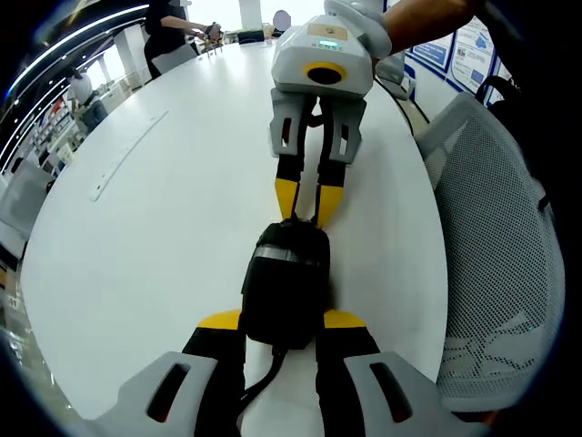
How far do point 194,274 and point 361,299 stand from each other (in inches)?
6.71

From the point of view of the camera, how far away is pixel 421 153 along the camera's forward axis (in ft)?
0.946

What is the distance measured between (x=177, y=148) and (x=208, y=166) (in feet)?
0.325

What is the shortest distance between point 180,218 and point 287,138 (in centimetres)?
15.8

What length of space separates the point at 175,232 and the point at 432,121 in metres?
0.455

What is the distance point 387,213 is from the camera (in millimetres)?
212

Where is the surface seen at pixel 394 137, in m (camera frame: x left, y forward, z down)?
(-0.195, 0.290, -0.155)

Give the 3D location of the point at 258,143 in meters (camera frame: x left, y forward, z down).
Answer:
(0.044, 0.275, -0.121)

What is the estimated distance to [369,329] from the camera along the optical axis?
152mm

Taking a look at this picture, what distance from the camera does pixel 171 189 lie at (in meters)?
0.236

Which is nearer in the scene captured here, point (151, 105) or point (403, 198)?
point (403, 198)

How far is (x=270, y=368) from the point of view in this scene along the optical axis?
0.426 feet

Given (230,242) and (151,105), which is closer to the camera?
(230,242)

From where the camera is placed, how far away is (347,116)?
0.149 m

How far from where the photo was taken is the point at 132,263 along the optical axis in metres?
0.182

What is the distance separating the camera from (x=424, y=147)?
0.913 ft

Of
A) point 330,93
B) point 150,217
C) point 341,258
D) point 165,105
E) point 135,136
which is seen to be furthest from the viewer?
point 165,105

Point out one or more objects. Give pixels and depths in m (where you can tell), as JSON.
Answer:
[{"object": "grey mesh chair", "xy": [492, 228]}, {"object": "tape measure", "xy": [286, 282], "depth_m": 0.088}]
